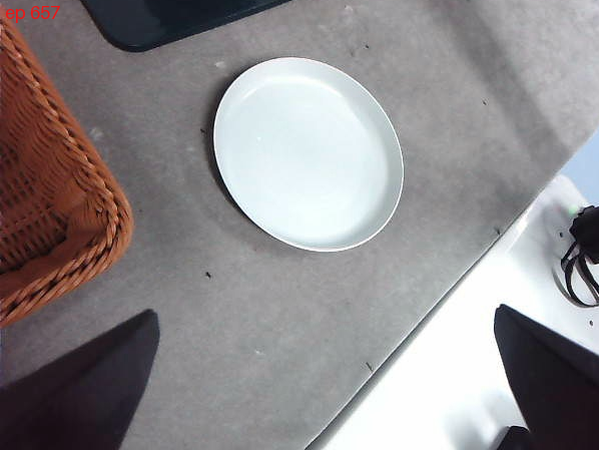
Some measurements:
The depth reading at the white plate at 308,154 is 42.2 cm.
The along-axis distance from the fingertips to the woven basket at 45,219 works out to 18.4 cm.
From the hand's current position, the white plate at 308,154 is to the left.
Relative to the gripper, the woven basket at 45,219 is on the left.
